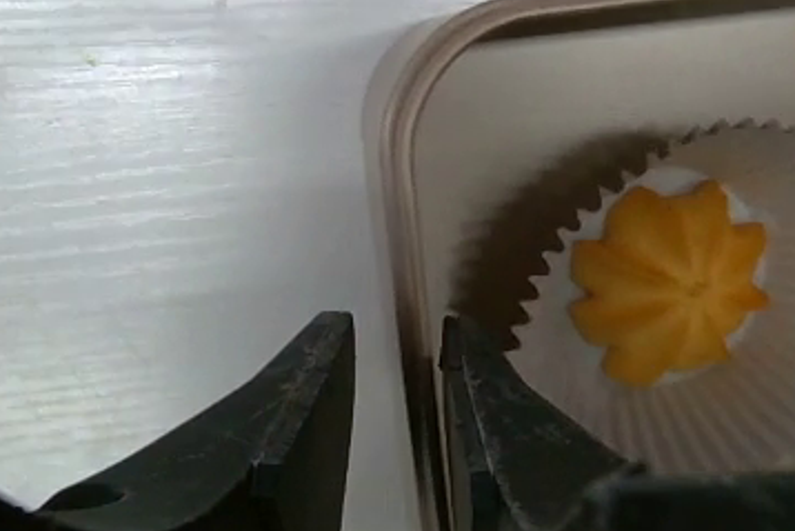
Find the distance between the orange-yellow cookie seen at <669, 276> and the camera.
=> 17.2 centimetres.
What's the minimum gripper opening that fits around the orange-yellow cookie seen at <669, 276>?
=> 3.6 centimetres.
